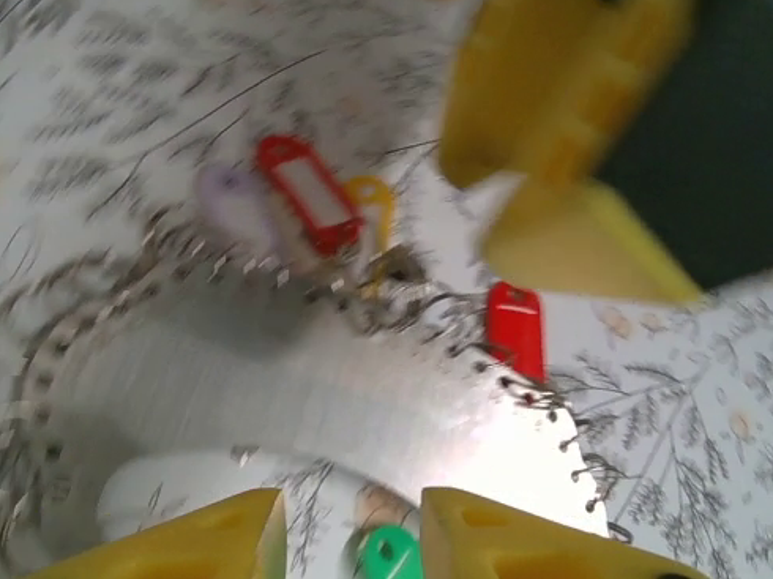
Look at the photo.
Prompt: Please tell me if, in the camera image, the end effector must shift up or down to be aimed at the green key @ column 393, row 573.
Response: down

Prompt: how far do the fingers have to go forward to get to the green key @ column 393, row 573
Response: 5.3 cm

Prompt: Sideways adjustment for the green key @ column 393, row 573?
Response: right 1.2 cm

